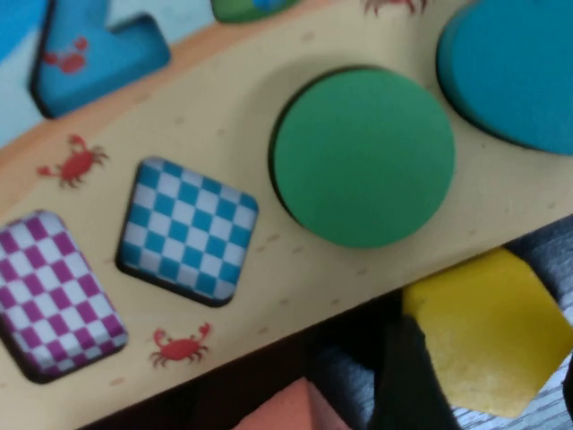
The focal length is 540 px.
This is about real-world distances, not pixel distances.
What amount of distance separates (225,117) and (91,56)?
0.090 ft

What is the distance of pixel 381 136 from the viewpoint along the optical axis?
101 mm

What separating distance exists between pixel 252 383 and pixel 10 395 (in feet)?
0.171

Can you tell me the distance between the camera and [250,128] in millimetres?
107

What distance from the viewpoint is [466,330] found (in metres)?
0.110

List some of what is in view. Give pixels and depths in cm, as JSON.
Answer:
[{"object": "pentagon", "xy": [488, 340], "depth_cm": 11.1}]

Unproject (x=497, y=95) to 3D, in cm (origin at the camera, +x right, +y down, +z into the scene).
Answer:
(3.8, -2.3, 10.0)

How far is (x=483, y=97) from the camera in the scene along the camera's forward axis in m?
0.101

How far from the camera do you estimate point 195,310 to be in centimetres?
11.6

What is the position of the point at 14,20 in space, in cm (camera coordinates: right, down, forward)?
(-5.1, -3.8, 10.3)

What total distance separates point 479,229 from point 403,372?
40 mm

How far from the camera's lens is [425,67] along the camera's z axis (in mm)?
106

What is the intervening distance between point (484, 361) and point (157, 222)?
0.238ft

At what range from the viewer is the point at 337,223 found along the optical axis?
0.344ft

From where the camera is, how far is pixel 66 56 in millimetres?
105
